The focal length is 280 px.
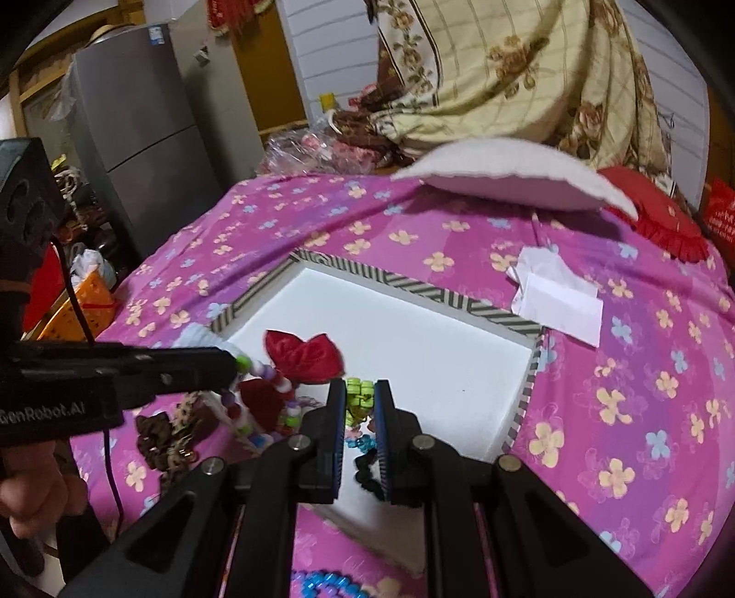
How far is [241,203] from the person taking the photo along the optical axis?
0.672 meters

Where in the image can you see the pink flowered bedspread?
(643, 414)

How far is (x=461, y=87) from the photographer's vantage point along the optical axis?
598 millimetres

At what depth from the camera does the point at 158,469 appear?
0.202 m

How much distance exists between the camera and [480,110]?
0.607 metres

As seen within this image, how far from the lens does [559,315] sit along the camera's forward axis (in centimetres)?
24.3

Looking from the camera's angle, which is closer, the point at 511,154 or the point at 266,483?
the point at 266,483

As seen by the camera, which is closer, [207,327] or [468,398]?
[468,398]

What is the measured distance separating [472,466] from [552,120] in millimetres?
869

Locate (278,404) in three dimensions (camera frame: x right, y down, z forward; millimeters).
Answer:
(-70, 82, 241)

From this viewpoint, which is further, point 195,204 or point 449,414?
point 195,204

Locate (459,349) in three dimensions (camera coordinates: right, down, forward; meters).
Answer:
(0.102, 0.034, 0.260)

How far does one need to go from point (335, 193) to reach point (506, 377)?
1.754ft

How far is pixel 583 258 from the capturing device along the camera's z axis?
0.308 meters

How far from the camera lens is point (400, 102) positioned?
735 millimetres

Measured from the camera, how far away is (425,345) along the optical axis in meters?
0.272

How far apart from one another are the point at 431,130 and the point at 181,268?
2.405ft

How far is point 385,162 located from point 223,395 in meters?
0.832
